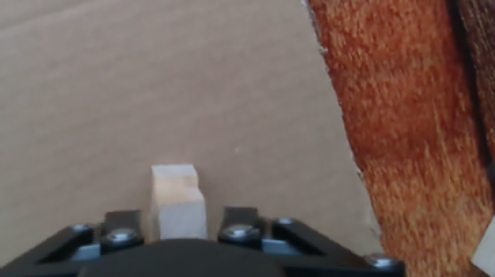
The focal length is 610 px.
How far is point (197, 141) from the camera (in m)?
0.290
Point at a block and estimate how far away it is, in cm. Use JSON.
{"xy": [177, 201], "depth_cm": 25.1}
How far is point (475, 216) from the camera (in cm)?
32.3
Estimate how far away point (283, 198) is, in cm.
30.0
